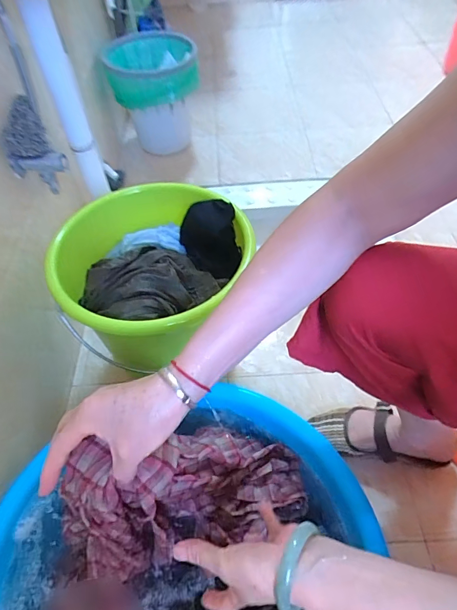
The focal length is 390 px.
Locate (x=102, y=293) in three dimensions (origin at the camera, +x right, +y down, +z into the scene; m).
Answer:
(-0.180, -0.016, 0.553)

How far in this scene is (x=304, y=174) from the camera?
3.858 ft

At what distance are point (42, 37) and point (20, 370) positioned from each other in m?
0.572

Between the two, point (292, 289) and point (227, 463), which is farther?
point (227, 463)

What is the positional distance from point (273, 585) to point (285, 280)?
0.791ft

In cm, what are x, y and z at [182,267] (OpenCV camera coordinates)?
(-7.1, -5.7, 58.8)

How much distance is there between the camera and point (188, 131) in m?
1.257

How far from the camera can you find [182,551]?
14.30 inches

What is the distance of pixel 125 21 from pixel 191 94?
29.2 cm

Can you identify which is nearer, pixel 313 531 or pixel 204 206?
pixel 313 531

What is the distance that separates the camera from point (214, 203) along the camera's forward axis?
649 millimetres

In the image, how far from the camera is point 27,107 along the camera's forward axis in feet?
2.077

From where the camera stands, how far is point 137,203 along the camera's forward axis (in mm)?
688

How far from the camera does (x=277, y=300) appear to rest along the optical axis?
338mm

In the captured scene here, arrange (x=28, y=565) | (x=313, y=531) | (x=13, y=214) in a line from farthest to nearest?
(x=13, y=214), (x=28, y=565), (x=313, y=531)

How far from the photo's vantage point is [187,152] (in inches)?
50.98

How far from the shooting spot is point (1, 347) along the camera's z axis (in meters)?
0.581

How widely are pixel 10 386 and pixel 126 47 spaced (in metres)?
0.962

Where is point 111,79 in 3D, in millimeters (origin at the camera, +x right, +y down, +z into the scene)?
(-301, -578, 994)

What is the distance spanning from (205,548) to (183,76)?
1.084 m

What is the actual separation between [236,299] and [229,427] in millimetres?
319

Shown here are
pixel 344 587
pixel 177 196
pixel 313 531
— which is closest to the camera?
pixel 344 587
